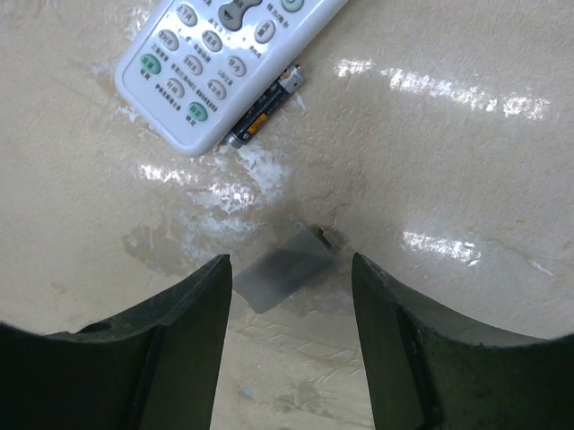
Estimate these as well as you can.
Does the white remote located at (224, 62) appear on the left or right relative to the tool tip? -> The white remote located at (224, 62)? left.
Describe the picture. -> A black two-fingered gripper is over a flat grey object on a shiny beige surface, with a white remote and a small battery beyond it.
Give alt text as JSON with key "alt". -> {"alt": "Gripper fingers around a grey object, near a white remote and a battery on a beige surface"}
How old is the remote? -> Can't tell from the photo.
